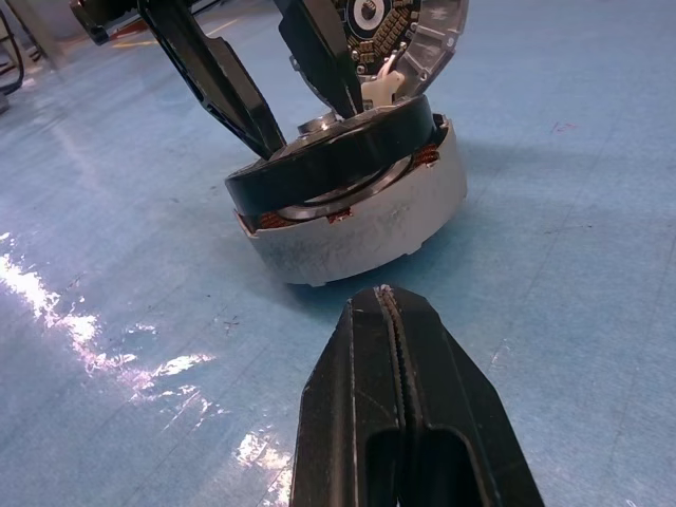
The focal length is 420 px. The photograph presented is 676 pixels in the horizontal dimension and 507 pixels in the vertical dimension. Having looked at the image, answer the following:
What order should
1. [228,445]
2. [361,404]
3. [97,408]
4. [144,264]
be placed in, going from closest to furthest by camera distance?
[361,404], [228,445], [97,408], [144,264]

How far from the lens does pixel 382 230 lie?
143 millimetres

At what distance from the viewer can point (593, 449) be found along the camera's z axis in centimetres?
10.5

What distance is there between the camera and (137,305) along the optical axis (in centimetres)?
20.1

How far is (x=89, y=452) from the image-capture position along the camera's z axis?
148mm

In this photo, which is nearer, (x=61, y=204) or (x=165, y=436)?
(x=165, y=436)

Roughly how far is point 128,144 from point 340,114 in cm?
28.9

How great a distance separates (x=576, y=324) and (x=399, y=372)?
90 mm

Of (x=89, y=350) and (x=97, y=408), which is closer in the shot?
(x=97, y=408)

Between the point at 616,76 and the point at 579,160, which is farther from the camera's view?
the point at 616,76

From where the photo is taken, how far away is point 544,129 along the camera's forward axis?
22.0cm

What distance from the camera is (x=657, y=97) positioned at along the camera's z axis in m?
0.217

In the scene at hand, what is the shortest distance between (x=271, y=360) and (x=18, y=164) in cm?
44.2

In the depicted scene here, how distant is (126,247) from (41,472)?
0.130 meters

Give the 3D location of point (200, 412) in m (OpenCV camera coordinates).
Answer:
(-0.046, 0.055, 0.146)

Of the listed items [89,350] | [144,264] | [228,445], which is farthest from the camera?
[144,264]

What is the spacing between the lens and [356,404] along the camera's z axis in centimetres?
6.3

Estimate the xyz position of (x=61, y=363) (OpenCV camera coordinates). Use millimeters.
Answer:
(-121, 49, 186)

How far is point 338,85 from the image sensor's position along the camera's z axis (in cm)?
16.8

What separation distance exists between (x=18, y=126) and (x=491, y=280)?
2.232ft

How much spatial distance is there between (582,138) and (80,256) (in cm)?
28.6

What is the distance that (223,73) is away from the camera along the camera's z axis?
0.152 m

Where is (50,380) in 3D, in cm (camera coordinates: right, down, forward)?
(-12.2, 5.5, 18.0)
